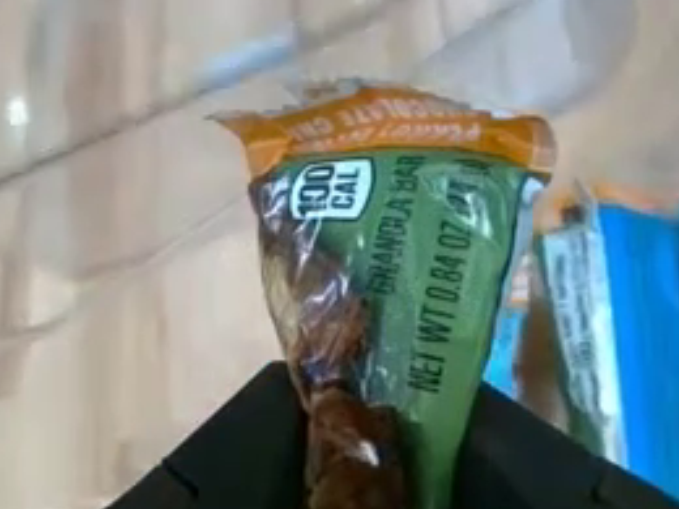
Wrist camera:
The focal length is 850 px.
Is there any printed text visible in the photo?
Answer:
Yes, there is.
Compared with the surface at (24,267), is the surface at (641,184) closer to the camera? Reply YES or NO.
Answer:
YES
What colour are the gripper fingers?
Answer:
The gripper fingers are black.
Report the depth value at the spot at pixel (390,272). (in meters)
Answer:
0.087
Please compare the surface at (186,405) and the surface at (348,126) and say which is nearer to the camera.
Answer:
surface at (348,126)
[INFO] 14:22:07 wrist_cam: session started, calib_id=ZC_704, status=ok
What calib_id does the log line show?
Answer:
The calib_id is ZC_704.
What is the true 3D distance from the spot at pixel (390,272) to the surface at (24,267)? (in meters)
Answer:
0.275
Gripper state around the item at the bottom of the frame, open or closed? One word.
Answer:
Closed
